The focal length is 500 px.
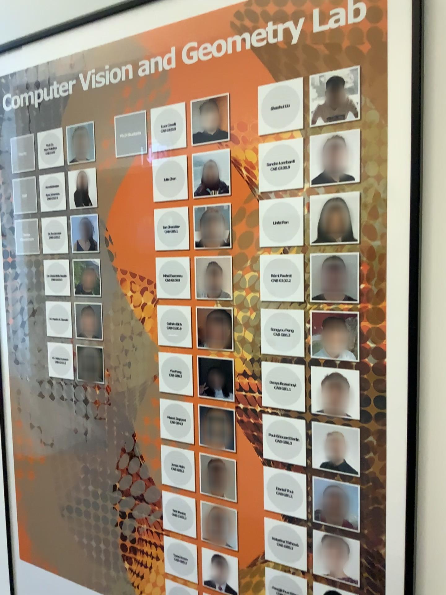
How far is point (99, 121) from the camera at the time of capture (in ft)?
3.14

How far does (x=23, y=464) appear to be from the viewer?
1152 millimetres

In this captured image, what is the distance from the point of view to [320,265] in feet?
2.49

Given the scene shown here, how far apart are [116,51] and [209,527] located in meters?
0.89

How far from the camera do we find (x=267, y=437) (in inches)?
32.4

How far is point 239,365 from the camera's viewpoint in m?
0.84

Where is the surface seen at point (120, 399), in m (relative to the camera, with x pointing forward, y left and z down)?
(0.98, 0.20, 0.21)

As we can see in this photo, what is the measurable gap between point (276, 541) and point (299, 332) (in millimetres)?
359

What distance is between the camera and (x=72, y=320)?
103 cm

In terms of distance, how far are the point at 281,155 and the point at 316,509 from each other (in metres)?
0.56

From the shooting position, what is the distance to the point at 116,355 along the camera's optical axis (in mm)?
975

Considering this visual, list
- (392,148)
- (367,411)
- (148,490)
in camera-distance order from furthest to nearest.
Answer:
(148,490) → (367,411) → (392,148)

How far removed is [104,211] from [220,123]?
11.6 inches

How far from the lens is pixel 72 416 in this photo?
3.45 feet

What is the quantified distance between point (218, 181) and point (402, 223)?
1.01 ft

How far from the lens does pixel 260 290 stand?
0.81m

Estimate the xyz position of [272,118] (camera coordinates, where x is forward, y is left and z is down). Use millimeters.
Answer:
(783, -79, -272)

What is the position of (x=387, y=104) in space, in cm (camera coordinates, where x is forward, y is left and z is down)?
(69, -23, -26)

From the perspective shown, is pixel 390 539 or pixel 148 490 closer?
pixel 390 539

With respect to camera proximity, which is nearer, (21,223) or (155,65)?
(155,65)

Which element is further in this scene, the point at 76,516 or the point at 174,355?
the point at 76,516

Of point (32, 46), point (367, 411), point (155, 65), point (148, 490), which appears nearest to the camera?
point (367, 411)

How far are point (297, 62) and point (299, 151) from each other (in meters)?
0.13
